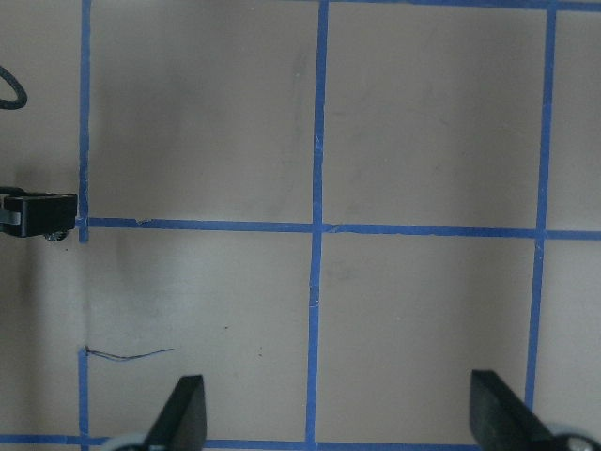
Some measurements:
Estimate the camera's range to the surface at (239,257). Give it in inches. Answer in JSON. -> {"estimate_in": 18.3}
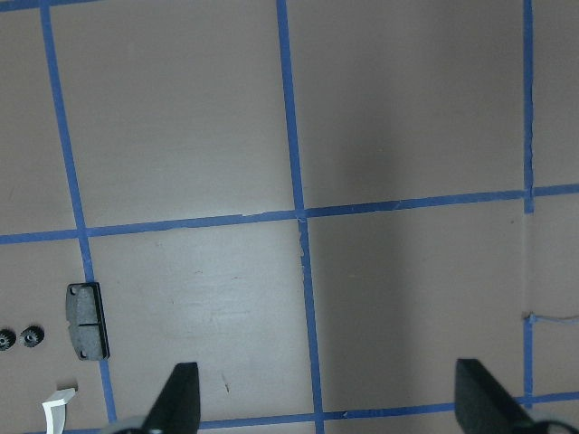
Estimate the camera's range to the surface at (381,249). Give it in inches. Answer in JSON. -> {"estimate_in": 18.0}
